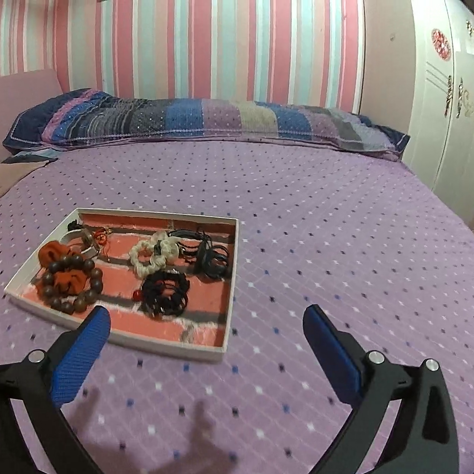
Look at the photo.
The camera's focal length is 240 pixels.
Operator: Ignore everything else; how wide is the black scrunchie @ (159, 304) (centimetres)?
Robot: 6.1
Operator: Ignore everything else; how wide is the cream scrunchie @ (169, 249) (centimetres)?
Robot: 8.3
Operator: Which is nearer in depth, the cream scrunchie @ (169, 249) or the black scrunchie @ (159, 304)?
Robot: black scrunchie
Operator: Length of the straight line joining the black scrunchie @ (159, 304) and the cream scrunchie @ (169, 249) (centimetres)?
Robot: 8.6
